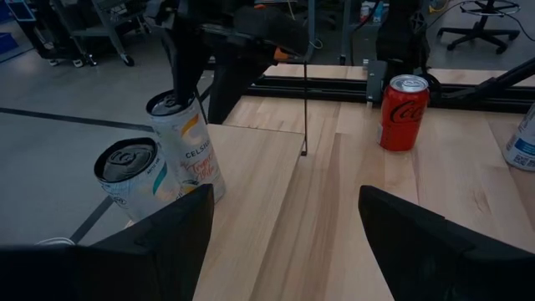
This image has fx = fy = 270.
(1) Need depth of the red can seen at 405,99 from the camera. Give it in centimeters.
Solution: The red can seen at 405,99 has a depth from the camera of 41 centimeters.
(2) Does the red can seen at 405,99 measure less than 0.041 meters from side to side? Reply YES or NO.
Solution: NO.
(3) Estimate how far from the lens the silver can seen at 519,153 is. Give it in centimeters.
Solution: The silver can seen at 519,153 is at a depth of 41 centimeters.
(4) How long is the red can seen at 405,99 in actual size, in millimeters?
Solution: Tip to tip, the red can seen at 405,99 measures about 131 millimeters.
